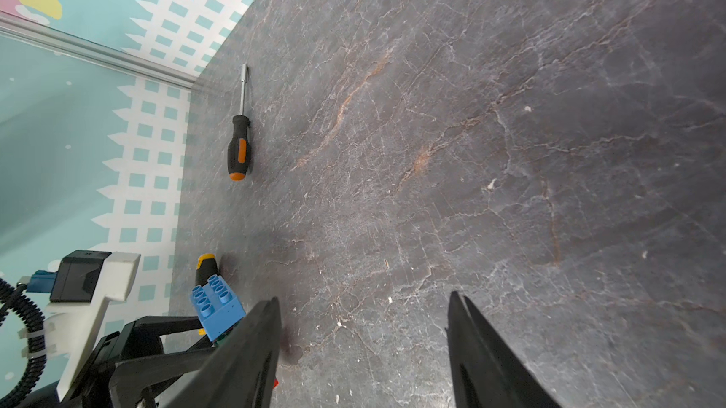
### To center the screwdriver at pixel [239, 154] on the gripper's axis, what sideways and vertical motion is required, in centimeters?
In the end effector's frame, pointing the fingers straight at the screwdriver at pixel [239, 154] calls for a shift of 18.1 cm left and 9.1 cm down.

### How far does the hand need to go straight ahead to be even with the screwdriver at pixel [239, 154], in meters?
The forward offset of the screwdriver at pixel [239, 154] from the gripper's fingertips along the tool axis is 0.319 m.

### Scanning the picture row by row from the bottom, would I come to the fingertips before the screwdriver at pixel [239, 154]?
Yes.

